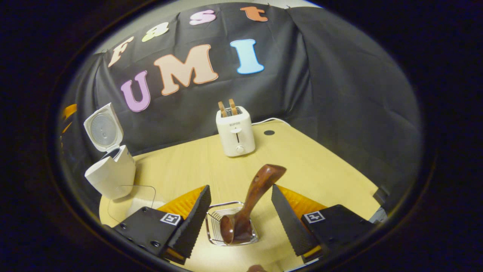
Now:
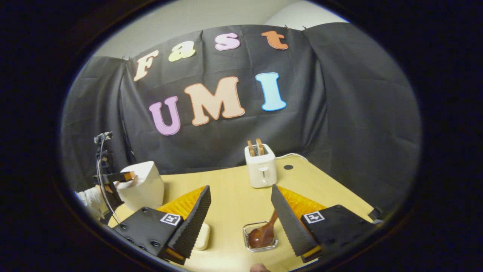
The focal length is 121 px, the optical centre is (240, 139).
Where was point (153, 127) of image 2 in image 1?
[124, 106]
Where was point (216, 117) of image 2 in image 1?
[186, 84]
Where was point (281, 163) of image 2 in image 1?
[261, 129]
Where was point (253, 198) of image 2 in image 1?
[227, 169]
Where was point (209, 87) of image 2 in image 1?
[179, 57]
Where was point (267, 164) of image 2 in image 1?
[240, 125]
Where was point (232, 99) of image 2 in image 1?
[203, 65]
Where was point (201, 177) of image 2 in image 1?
[173, 152]
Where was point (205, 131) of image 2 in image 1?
[177, 101]
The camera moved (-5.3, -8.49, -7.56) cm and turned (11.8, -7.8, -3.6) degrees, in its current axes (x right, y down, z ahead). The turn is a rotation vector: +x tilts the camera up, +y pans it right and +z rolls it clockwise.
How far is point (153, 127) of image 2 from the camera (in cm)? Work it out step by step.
In image 1: (124, 106)
Lens distortion: too large to triangulate
Depth: about 76.3 cm
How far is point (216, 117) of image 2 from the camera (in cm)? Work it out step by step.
In image 1: (186, 84)
Lens distortion: too large to triangulate
Depth: about 77.5 cm
